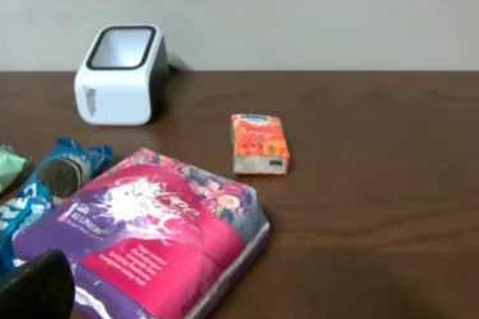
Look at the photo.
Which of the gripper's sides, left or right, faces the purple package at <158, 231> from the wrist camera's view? Left
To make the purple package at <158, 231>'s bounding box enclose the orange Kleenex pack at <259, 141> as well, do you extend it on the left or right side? Right
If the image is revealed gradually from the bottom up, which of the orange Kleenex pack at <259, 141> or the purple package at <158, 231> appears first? The purple package
